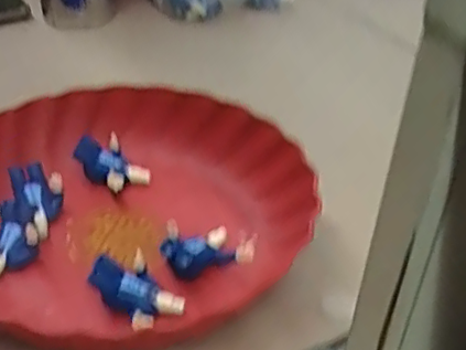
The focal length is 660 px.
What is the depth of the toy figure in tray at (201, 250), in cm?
41.2
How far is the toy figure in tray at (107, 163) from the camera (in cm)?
48.2
